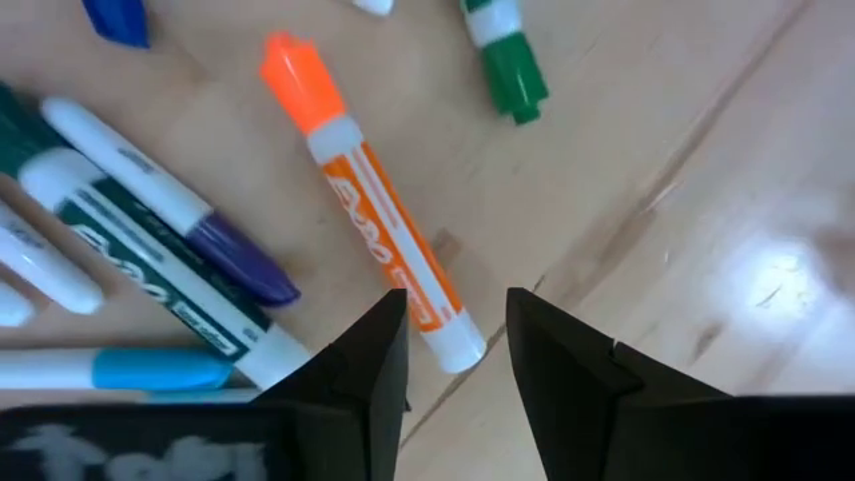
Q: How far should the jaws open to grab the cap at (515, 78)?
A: 1.7 centimetres
